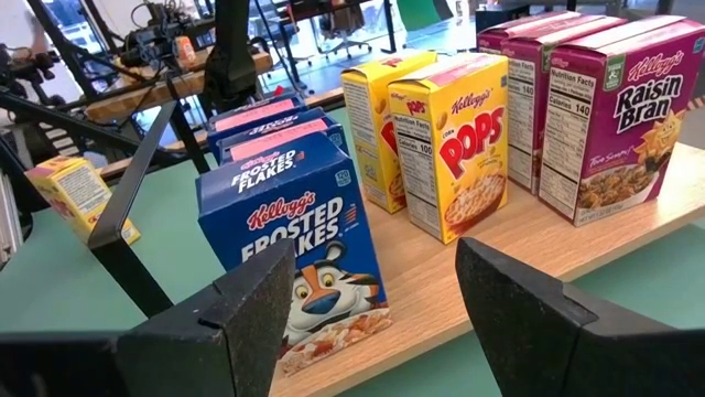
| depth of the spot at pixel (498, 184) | 10.7 in |
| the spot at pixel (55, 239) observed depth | 20.5 in |
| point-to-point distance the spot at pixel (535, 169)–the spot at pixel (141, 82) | 54.9 in |
